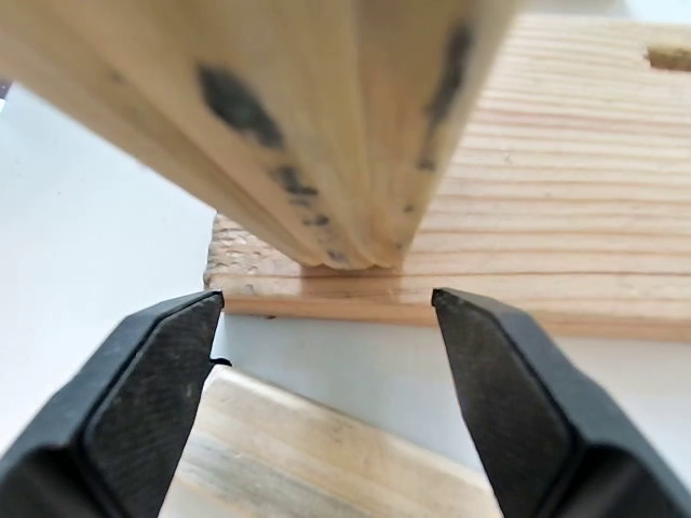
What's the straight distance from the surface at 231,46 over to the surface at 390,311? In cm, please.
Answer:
9.4 cm
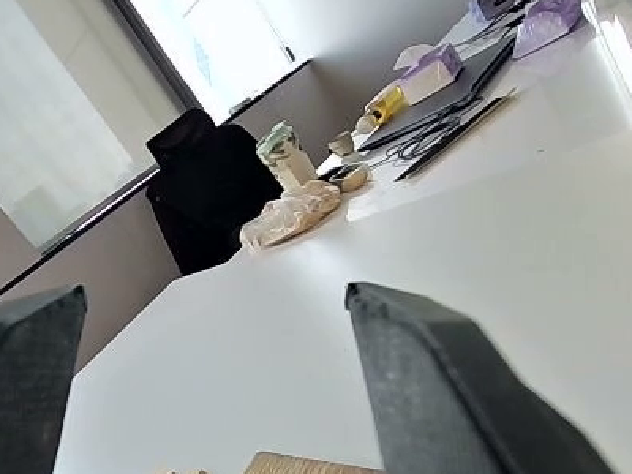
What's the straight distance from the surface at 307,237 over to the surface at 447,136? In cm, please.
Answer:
26.2 cm
